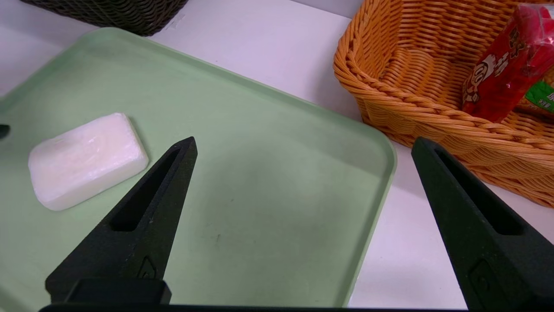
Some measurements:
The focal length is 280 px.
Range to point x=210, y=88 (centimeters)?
30.6 cm
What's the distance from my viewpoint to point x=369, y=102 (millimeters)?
201 mm
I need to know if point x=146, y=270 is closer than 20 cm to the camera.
Yes
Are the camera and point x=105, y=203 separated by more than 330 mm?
No
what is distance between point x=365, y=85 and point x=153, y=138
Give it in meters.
0.202 m
